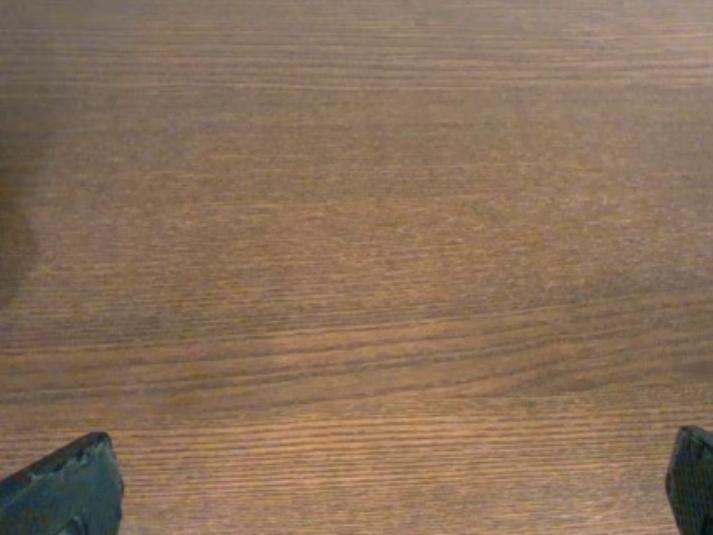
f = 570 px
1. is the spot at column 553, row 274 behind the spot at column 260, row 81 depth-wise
no
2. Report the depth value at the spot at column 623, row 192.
approx. 27 centimeters
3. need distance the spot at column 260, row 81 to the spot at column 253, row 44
approx. 3 centimeters
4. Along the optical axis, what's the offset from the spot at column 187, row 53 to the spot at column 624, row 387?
approx. -10 centimeters
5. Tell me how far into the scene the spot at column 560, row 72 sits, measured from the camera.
approx. 31 centimeters
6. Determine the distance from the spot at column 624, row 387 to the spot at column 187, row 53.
approx. 28 centimeters
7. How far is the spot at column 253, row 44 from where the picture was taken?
approx. 33 centimeters
